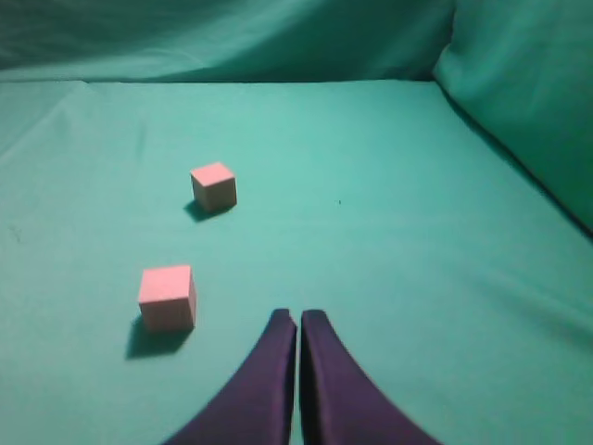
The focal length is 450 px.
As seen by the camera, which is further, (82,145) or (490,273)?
(82,145)

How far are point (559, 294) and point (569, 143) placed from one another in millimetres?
153

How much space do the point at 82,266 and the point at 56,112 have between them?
259 millimetres

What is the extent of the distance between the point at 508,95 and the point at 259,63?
31.5cm

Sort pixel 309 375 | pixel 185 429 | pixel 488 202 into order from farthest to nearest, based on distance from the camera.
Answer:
pixel 488 202 → pixel 309 375 → pixel 185 429

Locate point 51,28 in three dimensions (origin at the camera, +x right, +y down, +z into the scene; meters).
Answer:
(-0.307, -0.220, 0.569)

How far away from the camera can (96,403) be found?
0.251m

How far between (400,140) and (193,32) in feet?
1.037

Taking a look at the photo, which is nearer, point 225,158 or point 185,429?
point 185,429

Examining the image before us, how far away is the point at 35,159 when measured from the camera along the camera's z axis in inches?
17.30

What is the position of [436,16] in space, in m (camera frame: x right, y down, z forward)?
(0.181, -0.248, 0.601)

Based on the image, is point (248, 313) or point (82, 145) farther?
point (82, 145)

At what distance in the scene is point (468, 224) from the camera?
0.357 meters

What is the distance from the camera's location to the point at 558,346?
272 mm

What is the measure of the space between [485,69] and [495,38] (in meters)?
0.033

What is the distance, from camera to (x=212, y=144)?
18.05 inches

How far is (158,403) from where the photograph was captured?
250 mm

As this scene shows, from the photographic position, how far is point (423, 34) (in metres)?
0.618

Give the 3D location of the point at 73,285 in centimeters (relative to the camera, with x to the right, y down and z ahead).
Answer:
(-15.6, 5.5, 31.8)

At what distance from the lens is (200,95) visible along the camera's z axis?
1.775ft

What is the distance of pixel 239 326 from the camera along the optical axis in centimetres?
28.7

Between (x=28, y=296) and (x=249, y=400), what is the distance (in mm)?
295

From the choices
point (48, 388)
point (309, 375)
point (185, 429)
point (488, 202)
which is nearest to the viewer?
point (185, 429)
